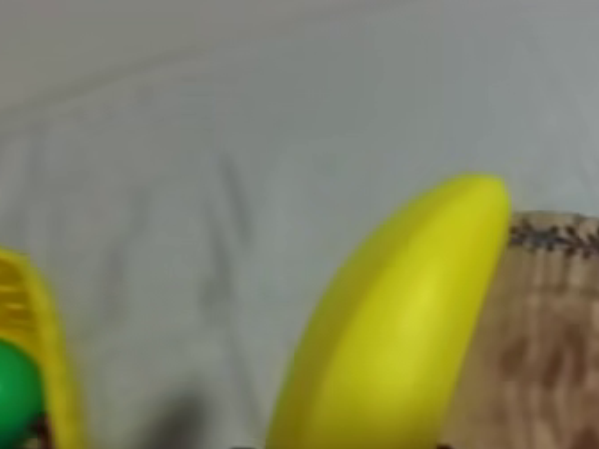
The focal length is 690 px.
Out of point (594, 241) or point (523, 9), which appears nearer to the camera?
point (594, 241)

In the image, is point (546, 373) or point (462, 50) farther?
point (462, 50)

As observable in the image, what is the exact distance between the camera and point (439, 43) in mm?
571

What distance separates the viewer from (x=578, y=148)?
521 millimetres

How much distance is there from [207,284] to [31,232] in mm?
153

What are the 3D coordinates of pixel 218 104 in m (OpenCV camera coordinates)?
(-0.066, -0.098, 0.557)

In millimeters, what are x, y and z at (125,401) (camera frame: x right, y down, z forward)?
(-122, 122, 459)

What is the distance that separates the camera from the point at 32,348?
41.6 centimetres

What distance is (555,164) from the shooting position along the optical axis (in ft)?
1.696

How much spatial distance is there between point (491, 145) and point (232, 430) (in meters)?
0.291

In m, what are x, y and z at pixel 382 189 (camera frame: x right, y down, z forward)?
(0.062, -0.026, 0.514)

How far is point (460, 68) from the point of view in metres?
0.559

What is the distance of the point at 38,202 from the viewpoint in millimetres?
527

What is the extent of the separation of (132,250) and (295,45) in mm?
219

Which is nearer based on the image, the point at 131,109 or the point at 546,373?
the point at 546,373

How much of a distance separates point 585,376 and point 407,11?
339 millimetres

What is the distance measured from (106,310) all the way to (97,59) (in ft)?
0.648

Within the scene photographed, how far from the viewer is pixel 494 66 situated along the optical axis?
55.8cm

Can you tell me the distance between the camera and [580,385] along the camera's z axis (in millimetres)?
437

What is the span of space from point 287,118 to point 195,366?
208 millimetres

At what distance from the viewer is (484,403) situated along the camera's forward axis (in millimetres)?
437
